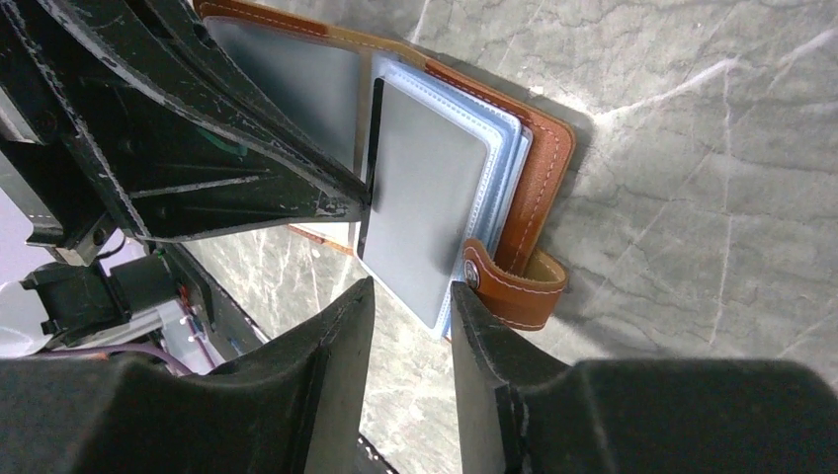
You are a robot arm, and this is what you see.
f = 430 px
Depth to the card holder seen at x=516, y=278, please.
(a) 27.6 centimetres
(b) 12.8 centimetres
Answer: b
Exercise: find the lateral displacement from the fingertips to the card holder seen at x=516, y=278.
(a) left by 3.3 centimetres
(b) right by 3.3 centimetres
Answer: b
